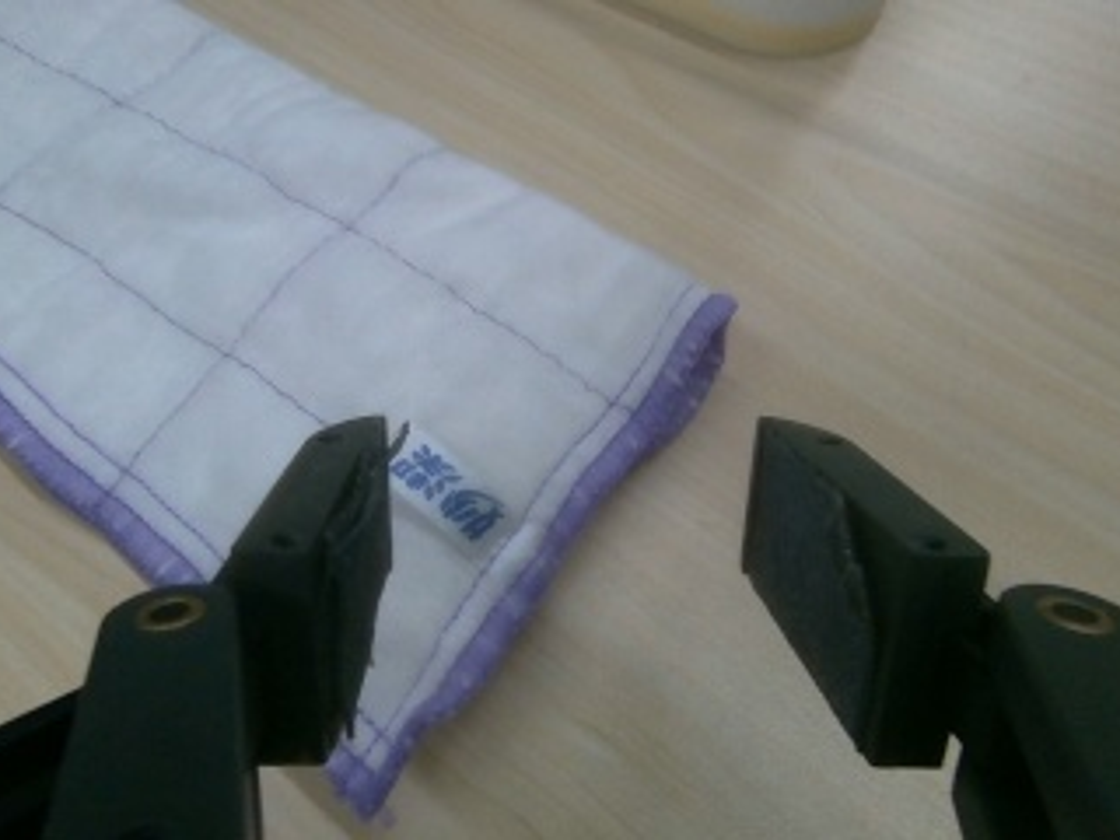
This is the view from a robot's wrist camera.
### The length of the small blue-printed label @ (435, 481) is what?
1.1 inches

### the small blue-printed label @ (435, 481) how wide
0.5 inches

### How do the cloth @ (176, 264) and the small blue-printed label @ (435, 481) compare, which is closer to the camera?
A: the cloth
B: the small blue-printed label
B

